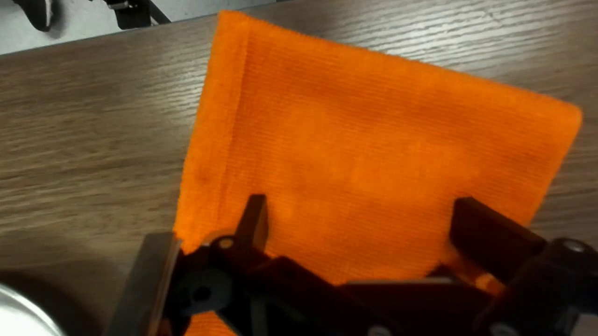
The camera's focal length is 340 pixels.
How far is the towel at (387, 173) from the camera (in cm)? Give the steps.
Real size ≈ 16.2 cm
Edge pixels: (194, 128), (537, 208)
Size in pixels = √((537 - 194)² + (208 - 128)²) = 352 px
Distance from the camera = focal length × real size / size in pixels = 340 × 16.2 / 352 = 15.6 cm
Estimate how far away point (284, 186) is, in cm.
16.5
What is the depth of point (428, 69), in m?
0.151
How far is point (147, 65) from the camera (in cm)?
18.1
